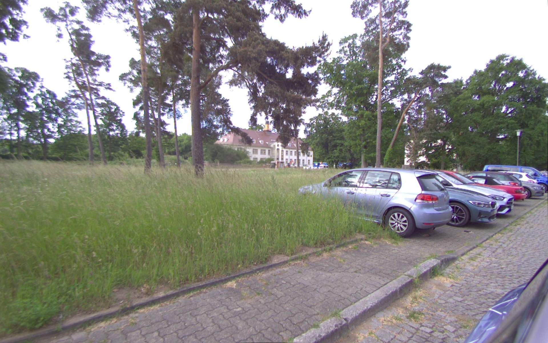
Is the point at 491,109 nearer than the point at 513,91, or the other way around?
the point at 513,91

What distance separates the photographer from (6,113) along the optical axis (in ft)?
249

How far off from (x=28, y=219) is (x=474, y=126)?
81197 mm

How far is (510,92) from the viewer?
59898 millimetres

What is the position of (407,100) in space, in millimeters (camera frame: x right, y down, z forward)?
(25368, -11958, 52352)

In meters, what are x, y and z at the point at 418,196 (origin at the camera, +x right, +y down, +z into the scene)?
(3.12, 0.58, 5.97)

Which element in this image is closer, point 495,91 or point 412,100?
point 412,100

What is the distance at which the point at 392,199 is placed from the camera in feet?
20.8

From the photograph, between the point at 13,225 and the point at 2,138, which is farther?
the point at 2,138

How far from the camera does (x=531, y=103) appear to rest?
6019 centimetres

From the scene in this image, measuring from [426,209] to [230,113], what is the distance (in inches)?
413

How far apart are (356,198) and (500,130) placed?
8711 cm

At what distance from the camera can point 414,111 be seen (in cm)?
5246

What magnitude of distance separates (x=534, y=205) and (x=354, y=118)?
4548 centimetres

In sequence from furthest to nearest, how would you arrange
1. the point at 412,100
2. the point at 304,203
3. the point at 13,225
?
1. the point at 412,100
2. the point at 304,203
3. the point at 13,225

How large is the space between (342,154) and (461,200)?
71.8 metres

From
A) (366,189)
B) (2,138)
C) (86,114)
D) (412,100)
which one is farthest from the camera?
(2,138)

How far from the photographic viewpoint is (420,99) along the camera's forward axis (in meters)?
51.7

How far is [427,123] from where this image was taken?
51.5m

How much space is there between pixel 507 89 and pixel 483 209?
236 feet

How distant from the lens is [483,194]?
25.0ft

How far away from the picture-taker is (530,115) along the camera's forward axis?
6476 centimetres

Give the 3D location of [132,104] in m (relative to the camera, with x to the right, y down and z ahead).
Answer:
(-23.81, -10.57, 49.00)
